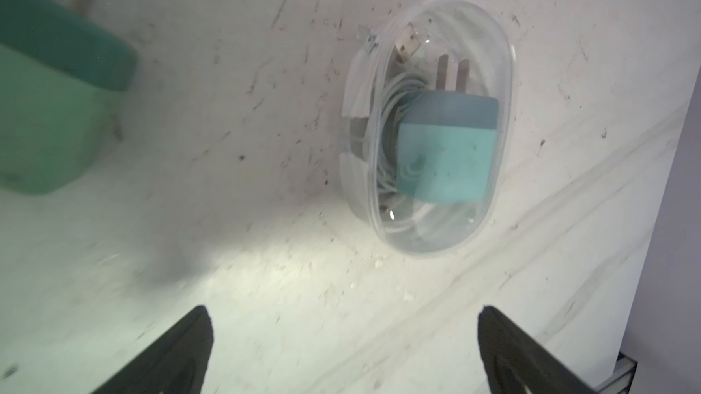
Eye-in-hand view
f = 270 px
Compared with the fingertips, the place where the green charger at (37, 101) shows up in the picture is higher.
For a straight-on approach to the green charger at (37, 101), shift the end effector 8.0 cm left and 7.2 cm up.
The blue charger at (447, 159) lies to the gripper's right.
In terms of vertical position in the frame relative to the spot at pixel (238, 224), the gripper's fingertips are further down.
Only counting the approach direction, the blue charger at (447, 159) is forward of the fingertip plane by 4.2 cm.
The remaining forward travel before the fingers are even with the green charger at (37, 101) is 0.7 cm.
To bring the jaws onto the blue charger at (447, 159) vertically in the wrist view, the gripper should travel 4.1 cm up.
